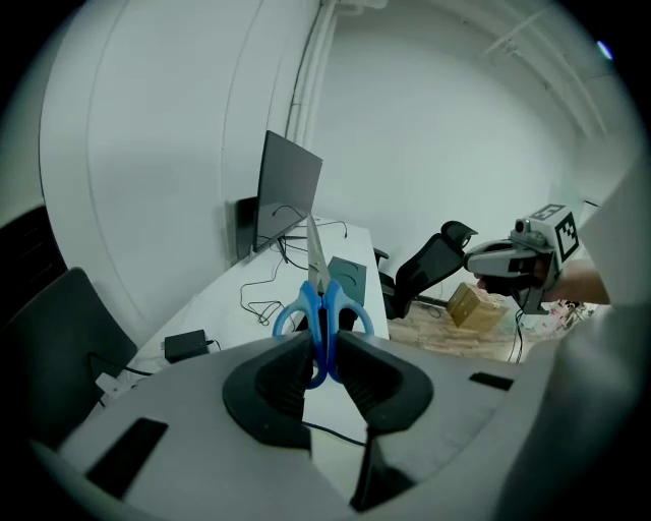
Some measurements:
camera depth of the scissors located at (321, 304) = 12 centimetres.
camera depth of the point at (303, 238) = 91 centimetres.
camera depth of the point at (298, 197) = 70 centimetres.
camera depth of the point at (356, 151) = 112 centimetres.
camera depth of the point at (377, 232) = 144 centimetres.
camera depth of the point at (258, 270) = 57 centimetres.
